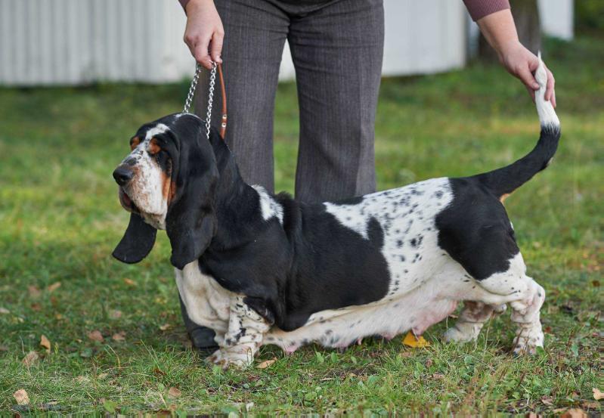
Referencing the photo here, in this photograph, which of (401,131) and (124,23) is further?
(124,23)

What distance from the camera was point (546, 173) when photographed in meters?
17.6

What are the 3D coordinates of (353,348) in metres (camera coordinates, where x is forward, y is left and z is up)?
(8.66, -0.25, -0.68)

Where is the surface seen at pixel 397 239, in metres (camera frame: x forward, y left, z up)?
(8.13, -0.44, -0.14)

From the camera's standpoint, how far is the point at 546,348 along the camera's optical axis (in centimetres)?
832

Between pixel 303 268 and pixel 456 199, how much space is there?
30.0 inches

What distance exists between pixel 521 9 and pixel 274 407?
2428 centimetres

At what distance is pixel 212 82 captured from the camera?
8.00 metres

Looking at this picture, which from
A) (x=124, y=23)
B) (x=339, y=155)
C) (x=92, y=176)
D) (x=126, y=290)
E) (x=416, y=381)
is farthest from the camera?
(x=124, y=23)

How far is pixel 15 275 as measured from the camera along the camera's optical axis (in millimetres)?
11969

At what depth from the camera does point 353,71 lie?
348 inches

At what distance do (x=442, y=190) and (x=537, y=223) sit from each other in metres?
6.01

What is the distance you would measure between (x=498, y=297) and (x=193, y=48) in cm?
181

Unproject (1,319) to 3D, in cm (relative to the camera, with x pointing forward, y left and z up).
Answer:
(998, 169, -62)

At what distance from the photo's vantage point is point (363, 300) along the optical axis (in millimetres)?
8203

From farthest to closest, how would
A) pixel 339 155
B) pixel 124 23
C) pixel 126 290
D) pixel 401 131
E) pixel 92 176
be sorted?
1. pixel 124 23
2. pixel 401 131
3. pixel 92 176
4. pixel 126 290
5. pixel 339 155

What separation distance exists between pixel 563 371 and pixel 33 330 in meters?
3.25

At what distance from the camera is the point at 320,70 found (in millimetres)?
8852

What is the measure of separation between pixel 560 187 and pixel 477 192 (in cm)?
835

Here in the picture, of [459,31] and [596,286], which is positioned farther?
[459,31]

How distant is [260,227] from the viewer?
25.9 ft

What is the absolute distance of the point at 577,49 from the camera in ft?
127

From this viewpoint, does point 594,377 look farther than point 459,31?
No
